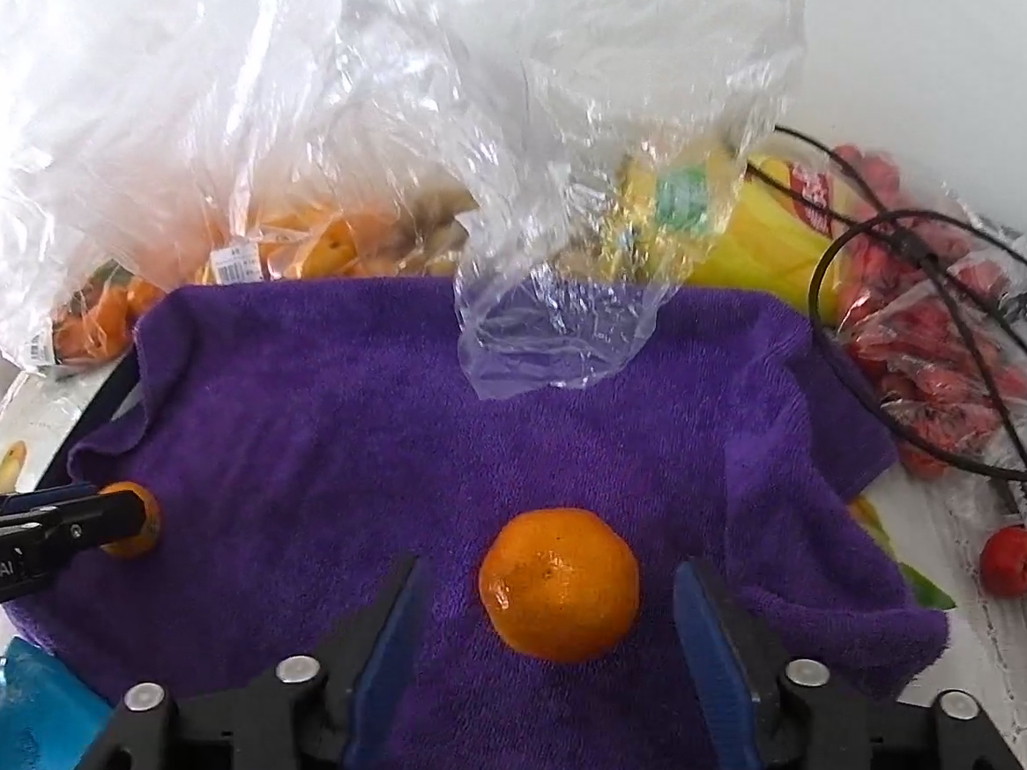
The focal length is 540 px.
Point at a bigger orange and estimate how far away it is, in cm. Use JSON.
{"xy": [561, 584], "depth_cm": 12.9}
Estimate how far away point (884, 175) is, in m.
0.235
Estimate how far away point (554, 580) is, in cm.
13.0
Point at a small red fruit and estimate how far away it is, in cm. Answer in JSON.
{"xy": [1008, 560], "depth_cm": 13.9}
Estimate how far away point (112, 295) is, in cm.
28.3
